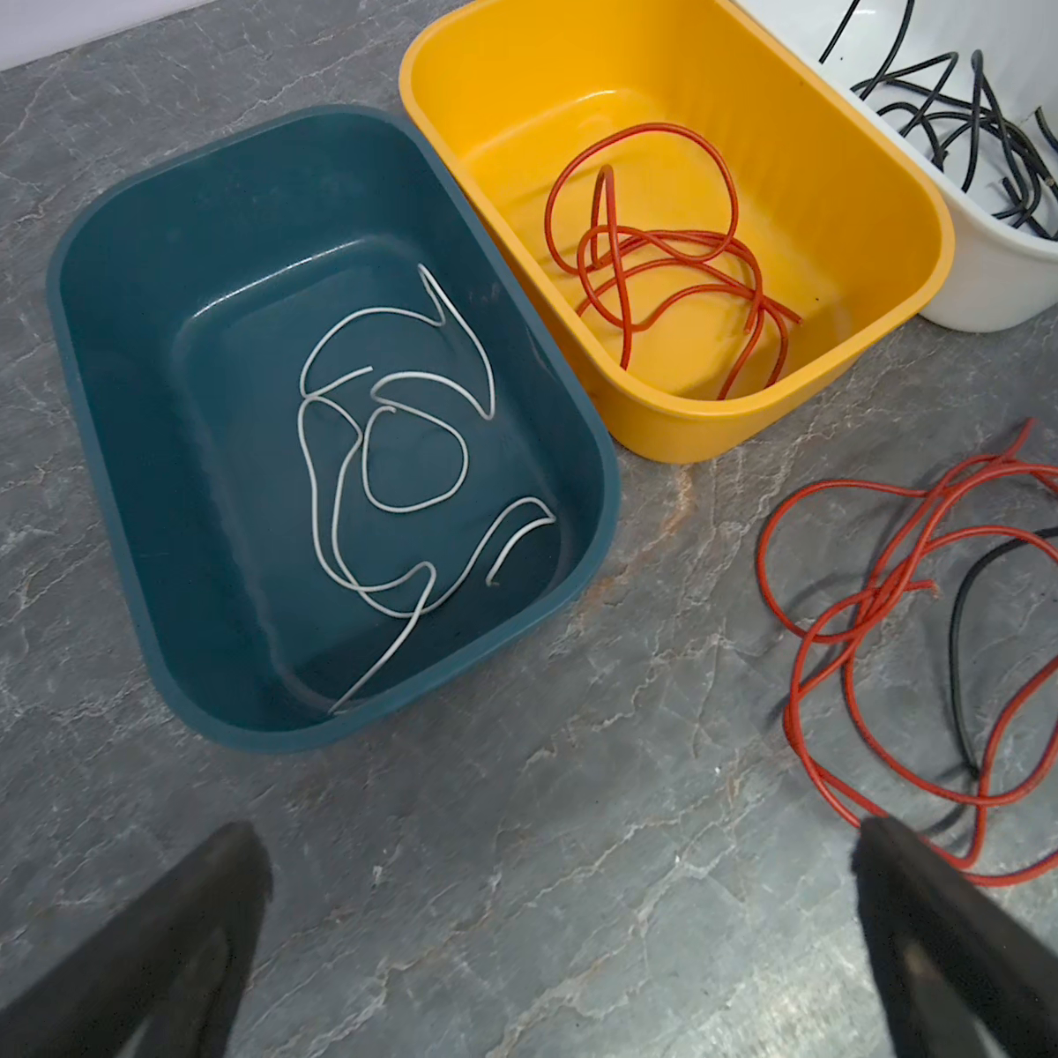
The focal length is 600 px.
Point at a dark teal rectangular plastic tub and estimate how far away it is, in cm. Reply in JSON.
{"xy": [215, 262], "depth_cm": 29.1}
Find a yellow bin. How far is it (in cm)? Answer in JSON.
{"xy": [527, 78], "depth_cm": 32.8}
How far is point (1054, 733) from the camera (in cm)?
23.5
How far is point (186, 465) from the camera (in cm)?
26.6
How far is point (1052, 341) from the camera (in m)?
0.299
